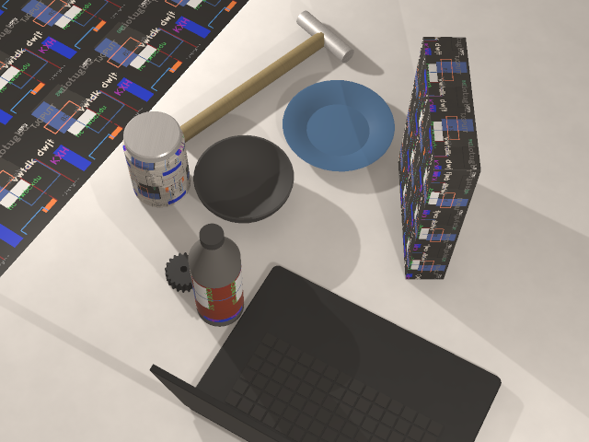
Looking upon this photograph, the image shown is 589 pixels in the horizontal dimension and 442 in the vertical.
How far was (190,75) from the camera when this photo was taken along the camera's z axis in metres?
1.51

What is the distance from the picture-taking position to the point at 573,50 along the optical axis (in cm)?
154.6

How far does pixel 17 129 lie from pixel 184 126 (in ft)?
3.77

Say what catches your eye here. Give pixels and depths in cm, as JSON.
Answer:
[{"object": "gear", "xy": [179, 273], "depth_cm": 130.6}, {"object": "bowl", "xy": [243, 179], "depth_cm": 140.5}]

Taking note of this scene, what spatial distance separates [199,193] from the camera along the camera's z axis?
1342 mm

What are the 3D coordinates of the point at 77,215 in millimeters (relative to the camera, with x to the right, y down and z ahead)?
(-318, -9, 1374)

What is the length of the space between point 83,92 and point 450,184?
159.7cm

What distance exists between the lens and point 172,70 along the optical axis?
8.313 feet

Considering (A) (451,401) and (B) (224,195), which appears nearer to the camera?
(A) (451,401)

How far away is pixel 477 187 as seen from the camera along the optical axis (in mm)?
1409

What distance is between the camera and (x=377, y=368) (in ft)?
4.10

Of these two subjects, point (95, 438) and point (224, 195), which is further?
point (224, 195)

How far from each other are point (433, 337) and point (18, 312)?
571 mm

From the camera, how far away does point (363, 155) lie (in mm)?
1423

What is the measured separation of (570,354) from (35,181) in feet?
4.95

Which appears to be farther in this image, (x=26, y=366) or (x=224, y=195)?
(x=224, y=195)

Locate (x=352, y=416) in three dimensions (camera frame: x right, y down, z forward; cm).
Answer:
(7.6, 25.3, 121.5)

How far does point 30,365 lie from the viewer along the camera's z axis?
125.7 cm
